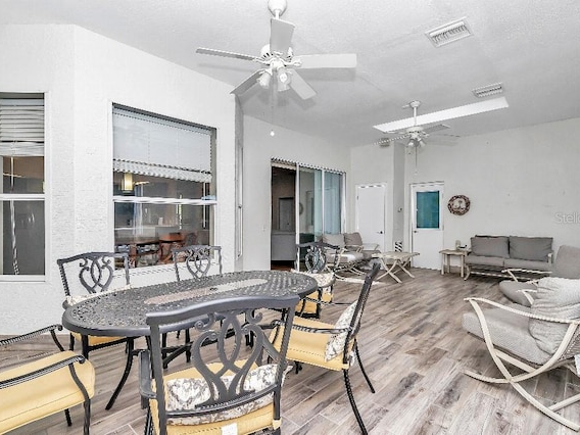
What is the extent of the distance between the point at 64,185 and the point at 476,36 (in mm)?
4434

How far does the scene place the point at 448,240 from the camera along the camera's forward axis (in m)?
7.54

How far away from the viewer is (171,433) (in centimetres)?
122

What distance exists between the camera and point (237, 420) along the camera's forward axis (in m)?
1.30

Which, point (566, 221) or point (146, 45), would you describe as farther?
point (566, 221)

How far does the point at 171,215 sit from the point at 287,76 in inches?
96.5

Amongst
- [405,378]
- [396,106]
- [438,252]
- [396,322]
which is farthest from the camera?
[438,252]

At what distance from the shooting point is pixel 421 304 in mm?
4678

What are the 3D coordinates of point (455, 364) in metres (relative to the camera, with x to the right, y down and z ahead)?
(1.45, 1.28, 2.77)

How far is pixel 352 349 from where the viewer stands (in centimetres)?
211

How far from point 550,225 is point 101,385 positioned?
7765 mm

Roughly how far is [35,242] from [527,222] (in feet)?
27.2

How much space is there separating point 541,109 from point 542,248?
2.58 metres

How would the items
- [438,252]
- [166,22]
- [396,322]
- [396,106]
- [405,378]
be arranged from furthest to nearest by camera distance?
1. [438,252]
2. [396,106]
3. [396,322]
4. [166,22]
5. [405,378]

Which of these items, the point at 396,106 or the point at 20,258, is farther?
the point at 396,106

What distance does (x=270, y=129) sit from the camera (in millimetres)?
6393

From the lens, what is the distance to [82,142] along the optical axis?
128 inches

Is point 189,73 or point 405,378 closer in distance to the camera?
point 405,378

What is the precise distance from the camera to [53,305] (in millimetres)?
3242

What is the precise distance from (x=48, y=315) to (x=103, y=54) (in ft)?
9.11

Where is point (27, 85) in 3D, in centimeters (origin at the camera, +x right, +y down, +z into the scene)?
(-267, -134, 321)

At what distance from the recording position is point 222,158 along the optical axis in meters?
4.49

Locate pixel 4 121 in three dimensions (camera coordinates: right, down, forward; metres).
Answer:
(-3.01, -1.02, 3.33)
